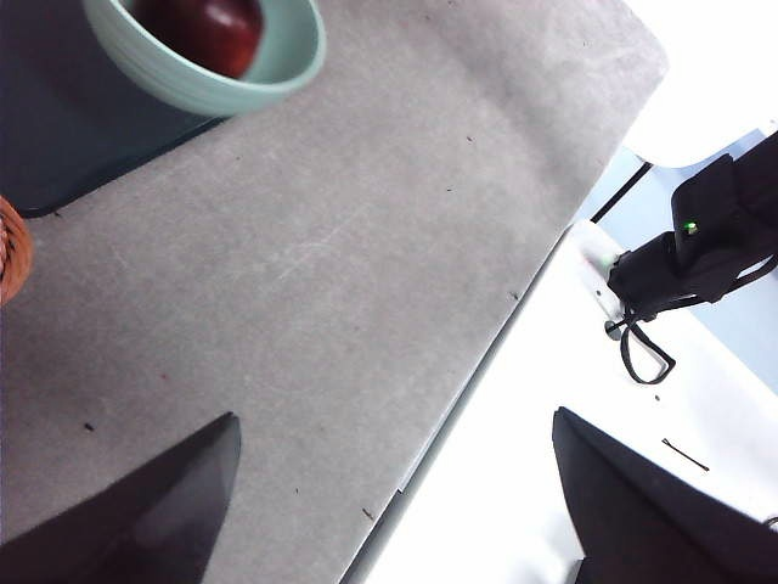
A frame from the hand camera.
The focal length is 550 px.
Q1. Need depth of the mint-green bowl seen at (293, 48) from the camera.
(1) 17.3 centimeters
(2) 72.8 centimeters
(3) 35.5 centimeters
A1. (3) 35.5 centimeters

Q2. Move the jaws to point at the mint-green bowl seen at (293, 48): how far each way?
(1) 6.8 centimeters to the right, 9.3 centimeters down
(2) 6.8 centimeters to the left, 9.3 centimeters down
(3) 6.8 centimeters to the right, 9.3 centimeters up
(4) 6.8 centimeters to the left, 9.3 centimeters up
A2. (4) 6.8 centimeters to the left, 9.3 centimeters up

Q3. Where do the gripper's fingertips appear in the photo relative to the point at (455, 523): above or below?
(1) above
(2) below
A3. (1) above

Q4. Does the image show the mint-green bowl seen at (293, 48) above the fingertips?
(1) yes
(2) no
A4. (1) yes

